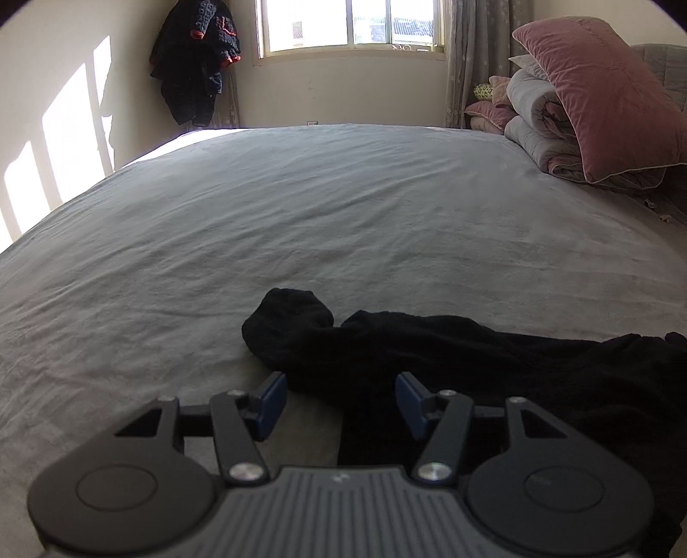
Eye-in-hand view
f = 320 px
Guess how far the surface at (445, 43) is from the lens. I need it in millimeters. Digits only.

1630

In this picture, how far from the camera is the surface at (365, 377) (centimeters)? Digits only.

20.0

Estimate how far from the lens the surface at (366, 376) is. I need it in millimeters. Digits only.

201

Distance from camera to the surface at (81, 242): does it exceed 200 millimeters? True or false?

true

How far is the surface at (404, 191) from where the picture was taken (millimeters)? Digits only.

536

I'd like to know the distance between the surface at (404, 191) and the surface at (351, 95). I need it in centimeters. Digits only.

196.6

